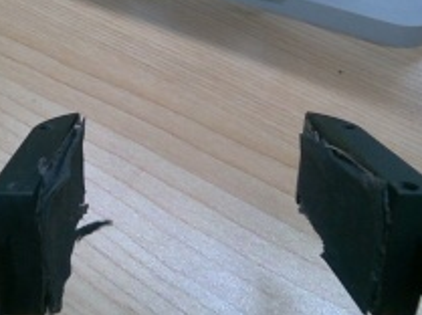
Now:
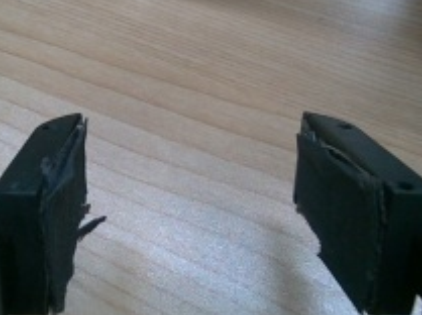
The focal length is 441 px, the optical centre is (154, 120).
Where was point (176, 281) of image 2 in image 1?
out of view
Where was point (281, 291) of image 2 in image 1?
out of view
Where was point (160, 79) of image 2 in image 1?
[286, 165]
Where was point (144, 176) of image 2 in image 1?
[269, 266]
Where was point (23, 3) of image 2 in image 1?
[149, 67]
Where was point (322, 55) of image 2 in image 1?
out of view
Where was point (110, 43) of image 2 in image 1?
[234, 119]
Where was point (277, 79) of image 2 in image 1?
hidden
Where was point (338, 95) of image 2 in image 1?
out of view
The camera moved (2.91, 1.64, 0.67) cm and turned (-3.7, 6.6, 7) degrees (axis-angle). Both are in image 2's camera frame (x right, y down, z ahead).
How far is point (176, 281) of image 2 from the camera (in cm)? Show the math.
Match in image 1: out of view, so can't triangulate
Depth ~ 12.4 cm
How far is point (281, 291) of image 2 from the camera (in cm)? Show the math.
Match in image 1: out of view, so can't triangulate
Depth ~ 11.9 cm
